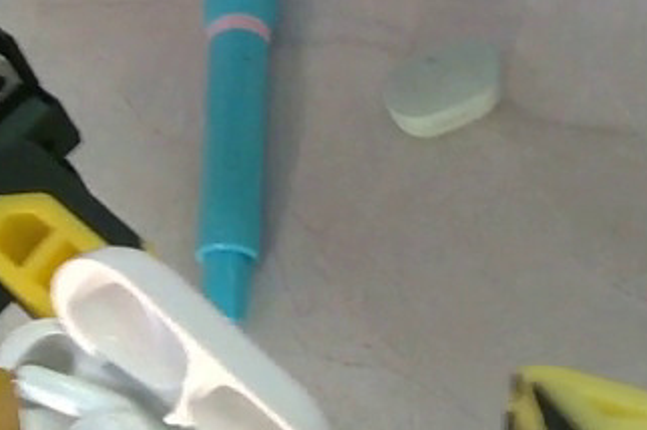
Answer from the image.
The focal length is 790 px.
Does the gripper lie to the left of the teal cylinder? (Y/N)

N

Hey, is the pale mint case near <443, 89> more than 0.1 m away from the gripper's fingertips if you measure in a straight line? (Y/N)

Y

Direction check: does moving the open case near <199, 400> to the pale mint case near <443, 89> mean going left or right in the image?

right

